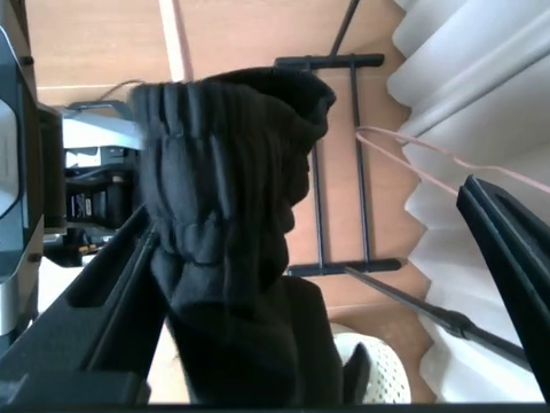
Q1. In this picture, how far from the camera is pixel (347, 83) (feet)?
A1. 4.1 ft

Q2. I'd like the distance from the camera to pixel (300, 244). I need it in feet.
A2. 4.1 ft

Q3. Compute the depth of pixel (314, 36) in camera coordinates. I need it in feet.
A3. 4.2 ft

